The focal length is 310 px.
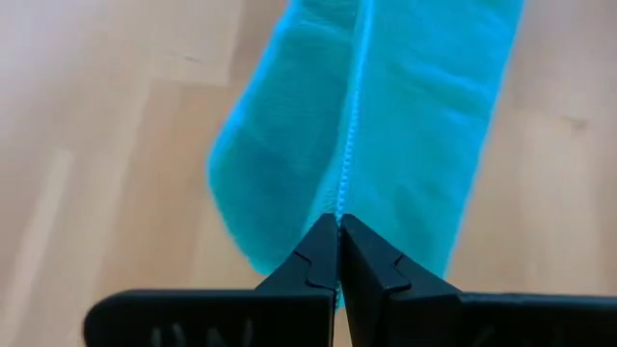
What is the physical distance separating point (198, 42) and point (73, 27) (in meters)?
0.082

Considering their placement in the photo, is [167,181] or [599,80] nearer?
[167,181]

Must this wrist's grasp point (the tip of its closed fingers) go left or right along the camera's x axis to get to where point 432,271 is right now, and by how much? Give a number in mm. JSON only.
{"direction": "right", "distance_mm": 57}

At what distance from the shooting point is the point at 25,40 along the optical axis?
0.197 meters

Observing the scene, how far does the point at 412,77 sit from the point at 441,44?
32 mm

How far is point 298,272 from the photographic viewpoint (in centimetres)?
6.5

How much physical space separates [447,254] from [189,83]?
0.186 meters

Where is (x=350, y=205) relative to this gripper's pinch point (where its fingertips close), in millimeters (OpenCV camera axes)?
(11, -3, 63)

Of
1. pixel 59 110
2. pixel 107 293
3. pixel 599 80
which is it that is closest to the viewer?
pixel 107 293

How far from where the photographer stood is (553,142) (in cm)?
19.6

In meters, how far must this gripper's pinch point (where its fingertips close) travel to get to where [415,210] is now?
0.084

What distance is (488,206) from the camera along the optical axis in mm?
184

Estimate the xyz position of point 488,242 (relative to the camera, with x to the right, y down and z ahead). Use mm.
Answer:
(102, 38, 179)

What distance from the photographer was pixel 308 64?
7.48 inches

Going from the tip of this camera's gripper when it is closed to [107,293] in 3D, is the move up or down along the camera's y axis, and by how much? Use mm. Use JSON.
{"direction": "down", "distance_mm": 43}

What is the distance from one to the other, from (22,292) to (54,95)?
0.373 ft

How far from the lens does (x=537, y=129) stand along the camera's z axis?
0.650 feet

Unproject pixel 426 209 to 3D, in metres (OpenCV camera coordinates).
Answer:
(0.066, 0.019, 0.178)

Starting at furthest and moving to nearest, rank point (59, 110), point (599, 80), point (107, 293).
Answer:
point (599, 80)
point (59, 110)
point (107, 293)

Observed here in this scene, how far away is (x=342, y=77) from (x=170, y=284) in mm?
153

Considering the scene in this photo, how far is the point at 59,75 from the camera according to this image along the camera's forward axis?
19.2 cm

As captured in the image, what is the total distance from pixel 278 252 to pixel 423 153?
102 mm

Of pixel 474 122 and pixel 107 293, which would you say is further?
pixel 474 122

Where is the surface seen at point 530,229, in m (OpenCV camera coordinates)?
(0.129, 0.032, 0.182)

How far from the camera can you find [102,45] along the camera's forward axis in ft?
0.652

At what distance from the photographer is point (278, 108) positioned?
0.606ft

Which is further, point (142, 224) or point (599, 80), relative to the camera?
point (599, 80)
